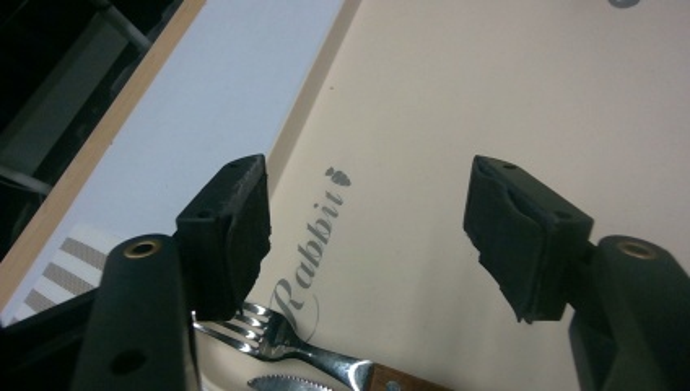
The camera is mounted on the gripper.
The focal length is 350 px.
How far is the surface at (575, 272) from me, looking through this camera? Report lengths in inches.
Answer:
3.0 in
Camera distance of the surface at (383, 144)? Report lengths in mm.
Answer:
211 mm
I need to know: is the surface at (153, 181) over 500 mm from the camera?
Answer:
no
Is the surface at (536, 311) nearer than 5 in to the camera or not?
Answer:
yes
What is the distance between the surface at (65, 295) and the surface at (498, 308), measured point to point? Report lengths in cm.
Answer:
29.7 cm
